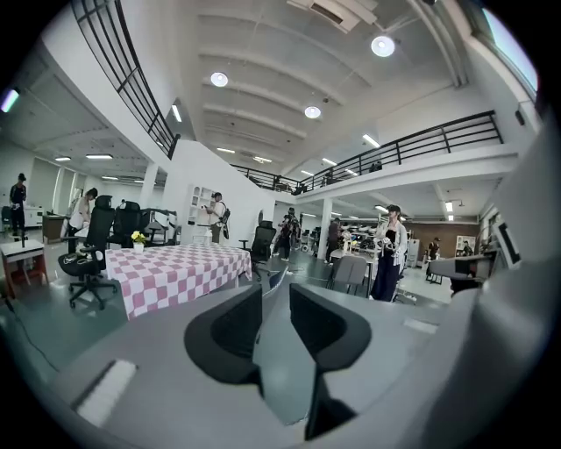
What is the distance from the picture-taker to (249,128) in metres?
4.543

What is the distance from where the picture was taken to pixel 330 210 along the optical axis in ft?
12.664

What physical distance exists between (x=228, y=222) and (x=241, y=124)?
3.916 m

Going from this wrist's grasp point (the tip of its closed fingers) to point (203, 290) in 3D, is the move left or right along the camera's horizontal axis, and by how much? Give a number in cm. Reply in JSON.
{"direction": "left", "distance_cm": 51.8}

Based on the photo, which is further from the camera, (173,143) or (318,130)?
(318,130)

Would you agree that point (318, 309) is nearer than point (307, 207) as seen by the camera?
Yes

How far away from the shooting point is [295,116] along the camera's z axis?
3.822m

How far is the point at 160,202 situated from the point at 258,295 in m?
4.802

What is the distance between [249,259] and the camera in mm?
1394

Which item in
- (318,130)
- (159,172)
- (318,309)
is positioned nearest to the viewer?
(318,309)

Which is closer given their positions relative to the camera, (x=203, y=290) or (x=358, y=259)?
(x=203, y=290)

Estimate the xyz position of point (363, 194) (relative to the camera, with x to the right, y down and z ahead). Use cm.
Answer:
(226.7, -72.1, 293.3)

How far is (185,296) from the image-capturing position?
0.664 metres

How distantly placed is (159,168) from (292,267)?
4432 mm

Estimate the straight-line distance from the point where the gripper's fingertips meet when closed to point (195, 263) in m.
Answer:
0.903

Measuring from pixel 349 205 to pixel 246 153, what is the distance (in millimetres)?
5012

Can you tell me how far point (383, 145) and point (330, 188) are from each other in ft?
6.071

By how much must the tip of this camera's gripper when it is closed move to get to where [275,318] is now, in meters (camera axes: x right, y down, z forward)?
(0.006, 1.041, 1.178)

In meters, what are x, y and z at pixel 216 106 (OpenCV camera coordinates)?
(-2.047, -4.138, 3.528)

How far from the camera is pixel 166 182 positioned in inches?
121.16

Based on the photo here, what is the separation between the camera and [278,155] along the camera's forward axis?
5907 mm

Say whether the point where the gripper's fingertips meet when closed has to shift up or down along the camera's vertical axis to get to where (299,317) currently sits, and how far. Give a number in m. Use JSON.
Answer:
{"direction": "down", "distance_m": 0.025}

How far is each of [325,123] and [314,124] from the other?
0.416m

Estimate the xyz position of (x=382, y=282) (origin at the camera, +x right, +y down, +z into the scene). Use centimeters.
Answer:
(157.6, 88.3, 149.0)

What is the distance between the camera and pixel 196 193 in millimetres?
3128

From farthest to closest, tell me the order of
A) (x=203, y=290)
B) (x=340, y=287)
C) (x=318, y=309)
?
(x=340, y=287) → (x=203, y=290) → (x=318, y=309)

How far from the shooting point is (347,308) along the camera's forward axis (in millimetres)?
67
